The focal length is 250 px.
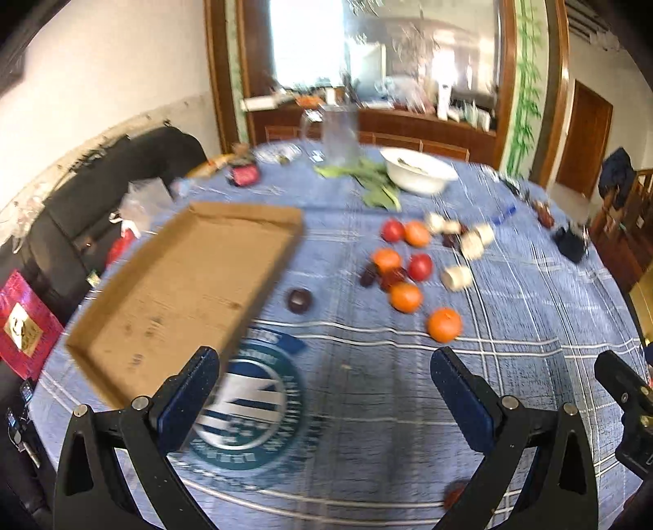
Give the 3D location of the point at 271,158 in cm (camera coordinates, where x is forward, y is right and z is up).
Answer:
(57.6, -13.6, 29.3)

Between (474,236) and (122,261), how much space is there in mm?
531

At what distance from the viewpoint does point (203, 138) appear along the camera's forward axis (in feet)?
4.357

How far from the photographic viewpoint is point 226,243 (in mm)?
334

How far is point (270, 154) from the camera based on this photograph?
1.955 feet

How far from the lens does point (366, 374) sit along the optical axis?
197 millimetres

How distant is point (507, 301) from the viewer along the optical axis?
0.799ft

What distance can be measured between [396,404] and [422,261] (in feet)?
0.510

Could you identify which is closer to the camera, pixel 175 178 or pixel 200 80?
pixel 175 178

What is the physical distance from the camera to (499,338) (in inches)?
8.27

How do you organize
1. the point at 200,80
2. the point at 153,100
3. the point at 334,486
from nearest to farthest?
the point at 334,486
the point at 153,100
the point at 200,80

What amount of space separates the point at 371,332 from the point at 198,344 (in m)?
0.168

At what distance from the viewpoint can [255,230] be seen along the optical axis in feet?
1.156

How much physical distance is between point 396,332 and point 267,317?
4.96 inches

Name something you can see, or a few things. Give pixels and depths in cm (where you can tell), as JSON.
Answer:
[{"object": "shallow cardboard tray", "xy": [175, 294], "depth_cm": 26.4}, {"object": "black sofa", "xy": [81, 212]}, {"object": "blue checked tablecloth", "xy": [367, 387], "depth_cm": 18.9}]

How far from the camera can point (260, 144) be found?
1.229 metres

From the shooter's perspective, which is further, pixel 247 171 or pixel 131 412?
pixel 247 171

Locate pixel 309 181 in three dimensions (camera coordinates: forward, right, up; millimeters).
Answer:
(475, -31, 186)
